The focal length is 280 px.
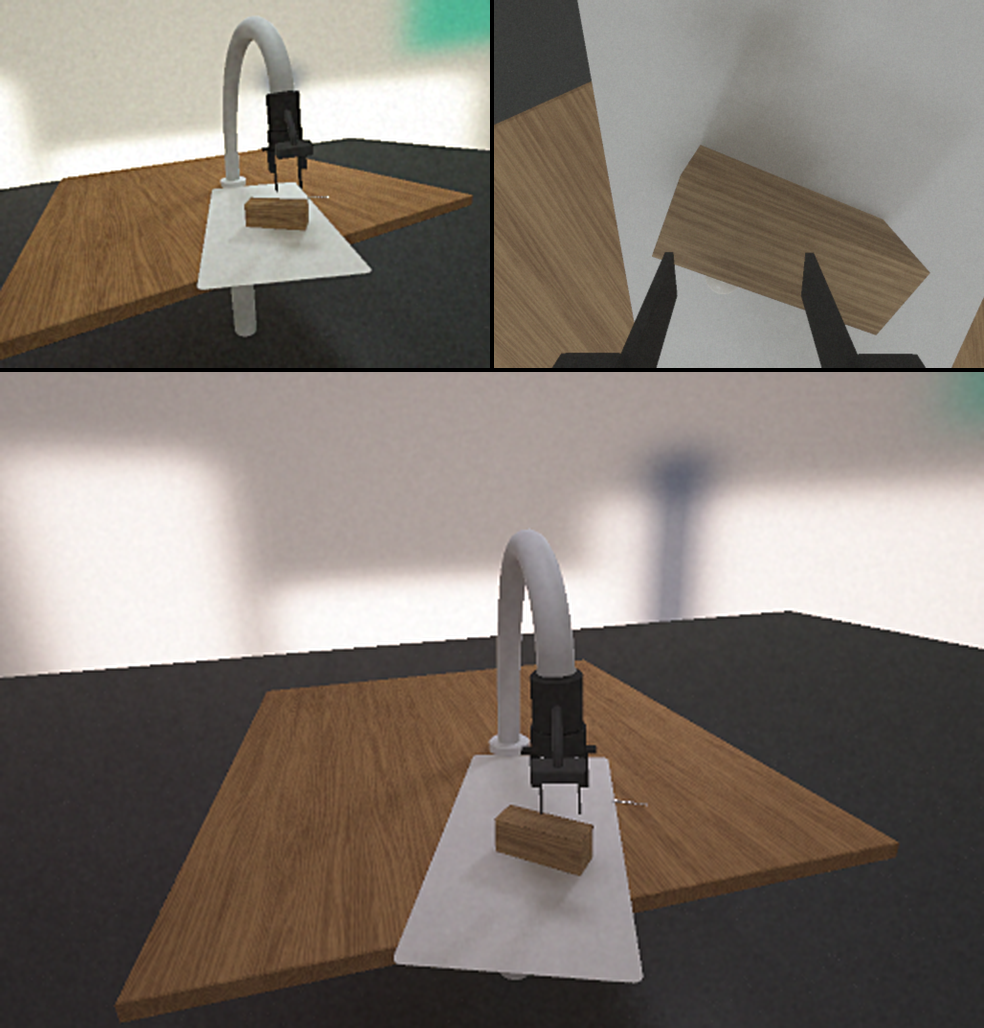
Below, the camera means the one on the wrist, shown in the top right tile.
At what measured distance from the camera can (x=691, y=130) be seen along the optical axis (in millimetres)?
180

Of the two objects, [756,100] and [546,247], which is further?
[546,247]

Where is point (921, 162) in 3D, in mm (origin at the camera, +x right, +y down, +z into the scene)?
(121, -14, 183)

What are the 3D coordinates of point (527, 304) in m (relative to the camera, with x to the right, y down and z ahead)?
(-0.188, 0.107, 0.246)

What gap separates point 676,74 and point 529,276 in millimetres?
211

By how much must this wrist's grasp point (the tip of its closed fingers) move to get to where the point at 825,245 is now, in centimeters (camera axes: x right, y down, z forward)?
(4.4, -0.4, 3.1)

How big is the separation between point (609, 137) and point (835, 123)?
0.15 metres

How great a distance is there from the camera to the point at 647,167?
0.628 ft

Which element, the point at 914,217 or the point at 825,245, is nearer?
the point at 825,245

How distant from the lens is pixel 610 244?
21.8 centimetres

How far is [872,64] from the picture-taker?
0.531ft

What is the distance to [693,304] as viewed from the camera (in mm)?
238

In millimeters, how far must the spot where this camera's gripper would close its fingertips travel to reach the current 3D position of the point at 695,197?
43

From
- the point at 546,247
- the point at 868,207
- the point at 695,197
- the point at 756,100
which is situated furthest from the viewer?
the point at 546,247

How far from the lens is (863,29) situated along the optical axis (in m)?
0.15

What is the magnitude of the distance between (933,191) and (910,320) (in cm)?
12.0

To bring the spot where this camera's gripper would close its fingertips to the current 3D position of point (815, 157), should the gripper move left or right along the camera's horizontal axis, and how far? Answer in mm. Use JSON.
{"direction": "right", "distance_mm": 50}

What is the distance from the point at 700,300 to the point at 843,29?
0.22 meters

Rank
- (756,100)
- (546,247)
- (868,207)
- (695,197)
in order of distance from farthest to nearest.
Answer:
(546,247) > (868,207) > (756,100) > (695,197)

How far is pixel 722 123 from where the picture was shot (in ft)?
0.58

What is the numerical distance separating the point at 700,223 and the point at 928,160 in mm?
154

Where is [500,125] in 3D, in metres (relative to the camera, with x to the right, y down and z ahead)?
(-0.159, -0.038, 0.185)

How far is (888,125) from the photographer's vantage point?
0.17 metres

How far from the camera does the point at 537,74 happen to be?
30.02 inches

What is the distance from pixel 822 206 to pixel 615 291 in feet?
0.61

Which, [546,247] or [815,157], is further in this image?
[546,247]
